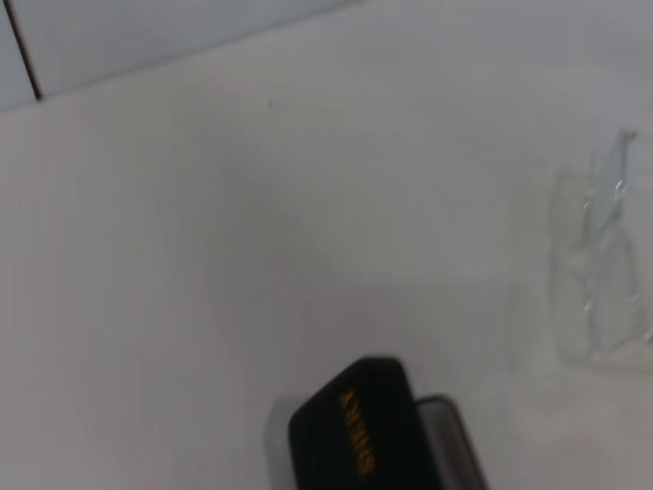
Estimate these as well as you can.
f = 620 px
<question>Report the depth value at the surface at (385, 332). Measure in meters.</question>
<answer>0.320 m</answer>
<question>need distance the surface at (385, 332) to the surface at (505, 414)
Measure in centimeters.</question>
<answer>6.9 cm</answer>
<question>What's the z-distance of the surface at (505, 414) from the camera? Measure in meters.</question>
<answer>0.302 m</answer>
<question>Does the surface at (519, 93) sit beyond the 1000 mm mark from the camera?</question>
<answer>no</answer>
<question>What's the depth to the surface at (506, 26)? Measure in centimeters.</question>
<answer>47.7 cm</answer>
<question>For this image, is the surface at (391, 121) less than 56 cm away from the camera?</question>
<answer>yes</answer>
